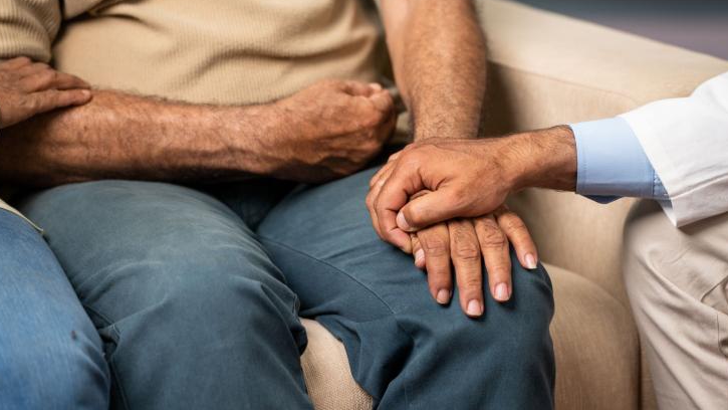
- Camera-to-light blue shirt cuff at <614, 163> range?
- 188 centimetres.
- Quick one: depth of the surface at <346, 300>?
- Roughly 187 centimetres.
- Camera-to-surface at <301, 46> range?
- About 213 centimetres.
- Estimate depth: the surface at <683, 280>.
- 191 centimetres, roughly.
